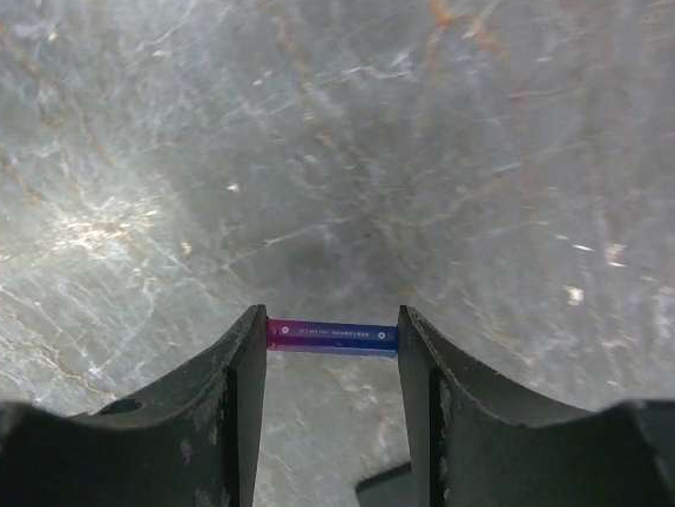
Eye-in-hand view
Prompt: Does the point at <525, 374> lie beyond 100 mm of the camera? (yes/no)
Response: yes

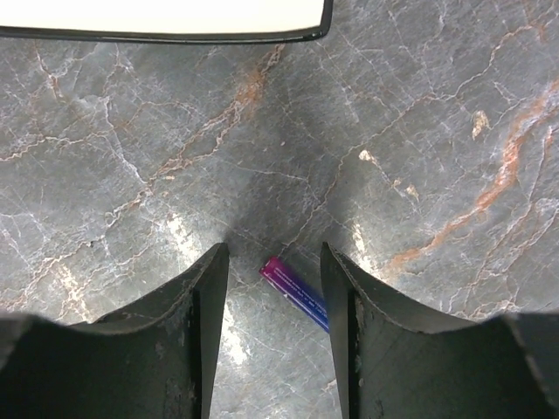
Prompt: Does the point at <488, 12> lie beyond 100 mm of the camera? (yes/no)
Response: yes

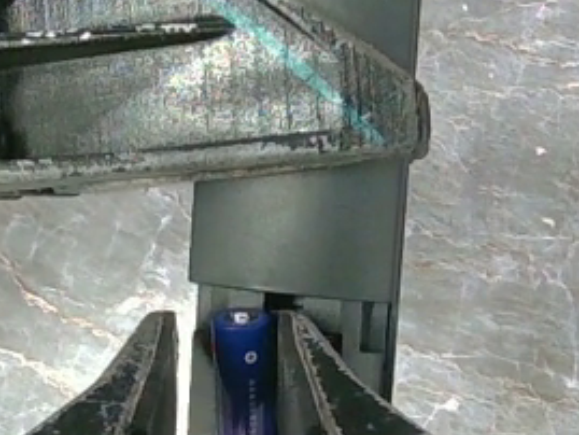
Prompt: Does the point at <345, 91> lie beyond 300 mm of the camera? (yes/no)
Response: no

